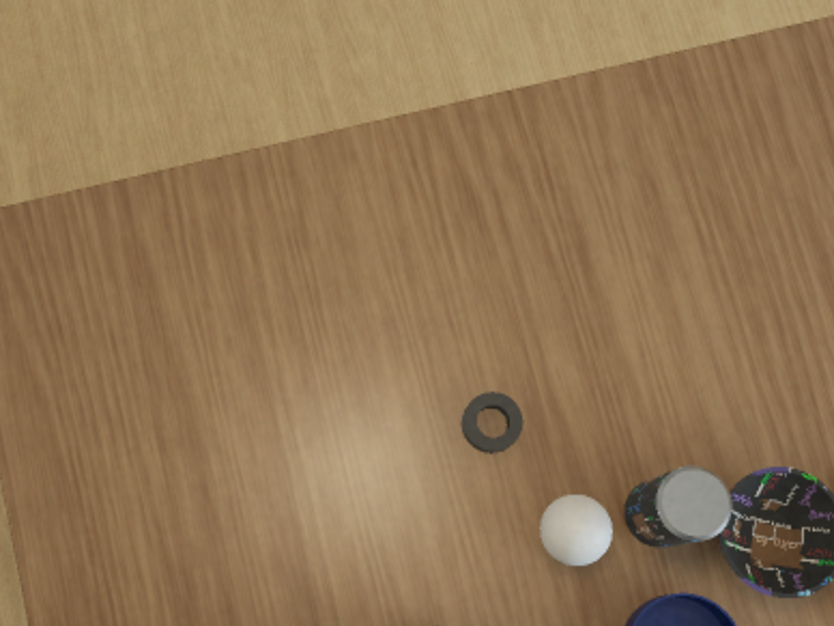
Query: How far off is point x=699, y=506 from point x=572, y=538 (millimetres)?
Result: 118 millimeters
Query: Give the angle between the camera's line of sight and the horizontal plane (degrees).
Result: 75 degrees
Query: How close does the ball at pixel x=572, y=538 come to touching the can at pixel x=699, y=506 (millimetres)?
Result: 22 millimeters
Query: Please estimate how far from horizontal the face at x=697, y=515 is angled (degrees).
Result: 0 degrees
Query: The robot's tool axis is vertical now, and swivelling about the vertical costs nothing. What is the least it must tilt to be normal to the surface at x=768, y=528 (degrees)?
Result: 0 degrees
